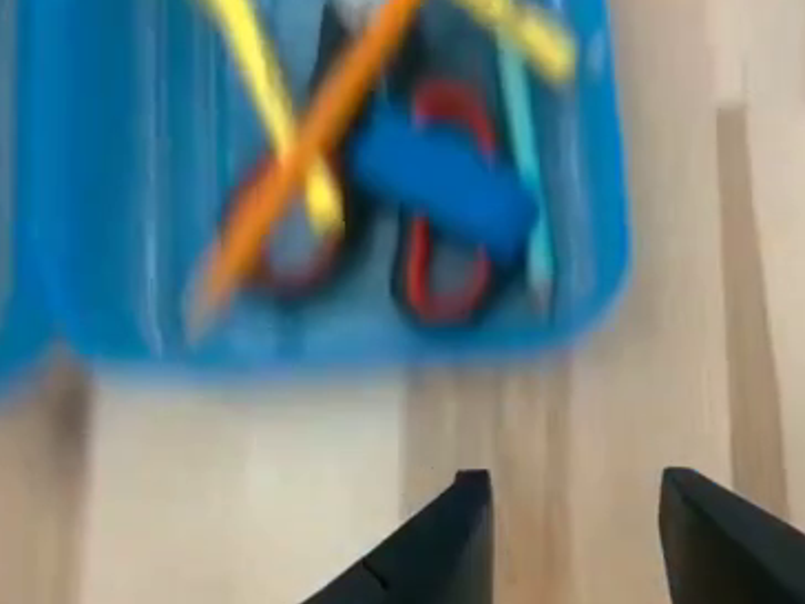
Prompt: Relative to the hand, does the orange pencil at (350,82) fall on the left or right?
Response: left

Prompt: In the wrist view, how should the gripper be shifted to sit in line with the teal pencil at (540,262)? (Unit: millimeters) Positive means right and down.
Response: [-2, -17]

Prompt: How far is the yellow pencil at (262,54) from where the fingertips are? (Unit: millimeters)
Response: 157

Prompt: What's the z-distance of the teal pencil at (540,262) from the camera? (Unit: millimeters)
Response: 203

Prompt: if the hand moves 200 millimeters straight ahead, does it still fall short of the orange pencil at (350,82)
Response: no

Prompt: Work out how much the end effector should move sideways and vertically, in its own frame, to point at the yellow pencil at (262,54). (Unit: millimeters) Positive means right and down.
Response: [-78, -72]

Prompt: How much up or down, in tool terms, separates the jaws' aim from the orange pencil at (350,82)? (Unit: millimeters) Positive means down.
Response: -65

